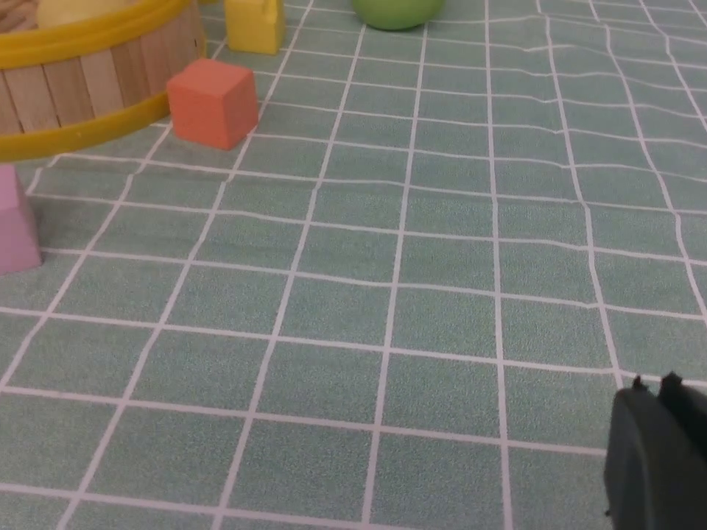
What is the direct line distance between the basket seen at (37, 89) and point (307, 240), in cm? 16.5 cm.
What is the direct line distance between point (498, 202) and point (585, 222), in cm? 4.6 cm.
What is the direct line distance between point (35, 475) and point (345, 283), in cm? 14.1 cm.
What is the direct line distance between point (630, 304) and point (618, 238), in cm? 4.7 cm.
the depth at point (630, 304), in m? 0.293 m.
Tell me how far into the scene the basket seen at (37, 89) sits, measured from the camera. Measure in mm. 360 mm.
